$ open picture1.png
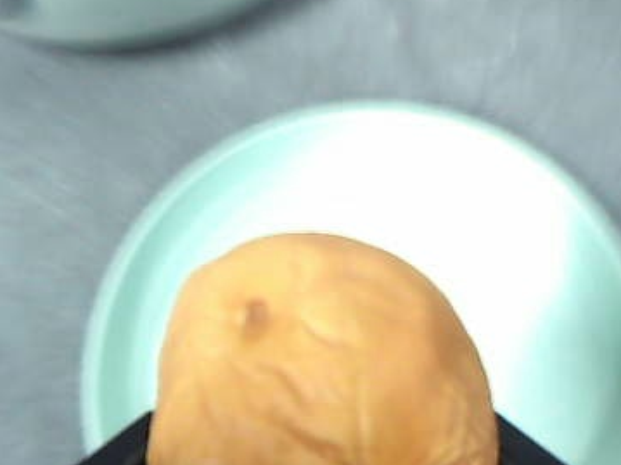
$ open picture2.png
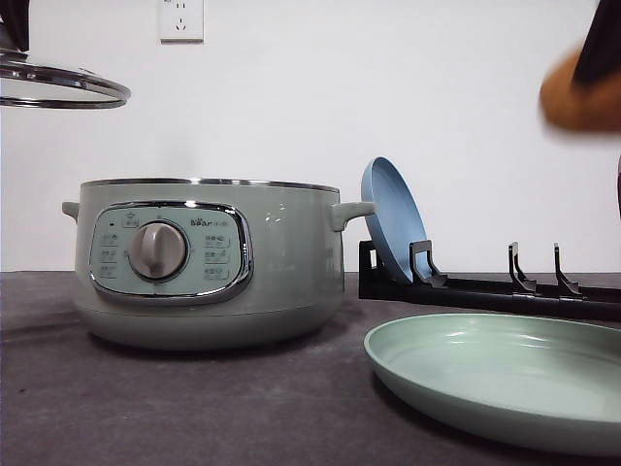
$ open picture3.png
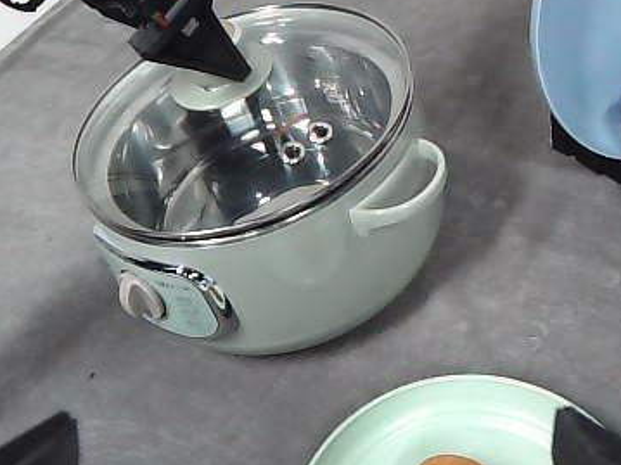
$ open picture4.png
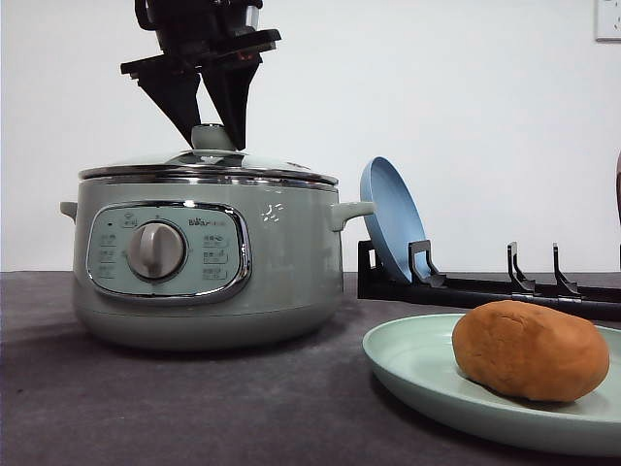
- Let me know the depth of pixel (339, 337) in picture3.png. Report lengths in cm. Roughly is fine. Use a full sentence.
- Pixel (339, 337) in picture3.png appears at a camera distance of 56 cm.
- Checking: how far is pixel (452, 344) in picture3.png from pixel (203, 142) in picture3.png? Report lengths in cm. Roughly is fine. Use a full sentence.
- The Euclidean distance from pixel (452, 344) in picture3.png to pixel (203, 142) in picture3.png measures 24 cm.
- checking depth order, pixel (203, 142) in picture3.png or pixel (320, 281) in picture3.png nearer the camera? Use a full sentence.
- From the camera's viewpoint, the closer of pixel (203, 142) in picture3.png and pixel (320, 281) in picture3.png is pixel (320, 281) in picture3.png.
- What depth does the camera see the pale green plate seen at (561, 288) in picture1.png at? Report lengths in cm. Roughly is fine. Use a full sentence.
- The pale green plate seen at (561, 288) in picture1.png lies at roughly 29 cm from the camera.
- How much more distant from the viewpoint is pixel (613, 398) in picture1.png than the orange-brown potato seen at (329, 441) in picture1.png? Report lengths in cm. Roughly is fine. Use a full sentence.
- From the viewpoint, pixel (613, 398) in picture1.png is farther than the orange-brown potato seen at (329, 441) in picture1.png by approximately 18 cm.
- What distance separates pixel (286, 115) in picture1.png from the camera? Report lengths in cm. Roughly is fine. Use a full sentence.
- The distance from the camera to pixel (286, 115) in picture1.png is 34 cm.
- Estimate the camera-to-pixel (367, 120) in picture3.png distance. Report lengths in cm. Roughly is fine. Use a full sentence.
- The depth of pixel (367, 120) in picture3.png is 58 cm.
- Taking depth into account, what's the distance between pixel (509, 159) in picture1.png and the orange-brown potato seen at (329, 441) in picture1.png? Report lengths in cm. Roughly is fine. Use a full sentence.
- Pixel (509, 159) in picture1.png and the orange-brown potato seen at (329, 441) in picture1.png sit about 22 cm from each other.
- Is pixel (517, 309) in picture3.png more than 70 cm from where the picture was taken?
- No.
